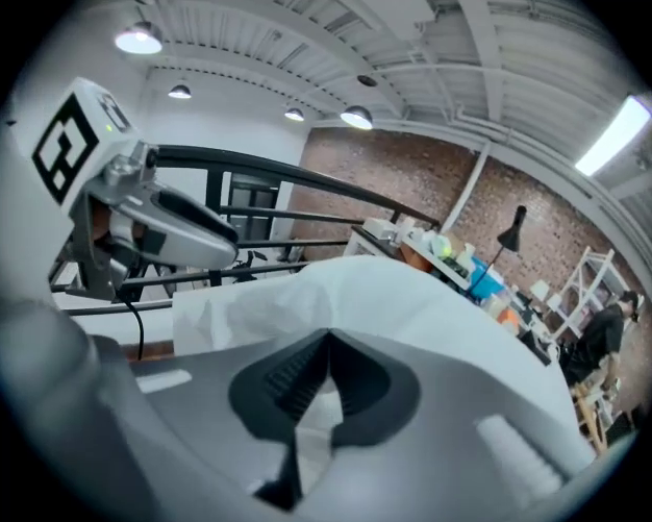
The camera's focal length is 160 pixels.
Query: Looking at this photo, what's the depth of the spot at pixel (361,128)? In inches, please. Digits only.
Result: 125.4
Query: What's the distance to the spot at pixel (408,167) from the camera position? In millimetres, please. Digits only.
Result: 2528
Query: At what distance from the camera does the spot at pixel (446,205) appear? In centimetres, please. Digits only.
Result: 214.7
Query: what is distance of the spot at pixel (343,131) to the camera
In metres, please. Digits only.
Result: 3.656
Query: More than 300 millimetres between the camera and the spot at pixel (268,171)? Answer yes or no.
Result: yes
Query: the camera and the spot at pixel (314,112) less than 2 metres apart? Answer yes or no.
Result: no
